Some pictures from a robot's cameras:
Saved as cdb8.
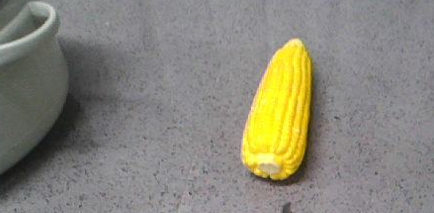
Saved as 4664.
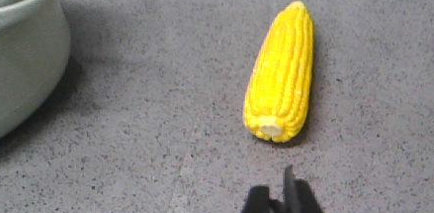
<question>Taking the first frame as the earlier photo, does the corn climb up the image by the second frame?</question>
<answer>yes</answer>
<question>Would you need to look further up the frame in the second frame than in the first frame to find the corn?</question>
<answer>yes</answer>
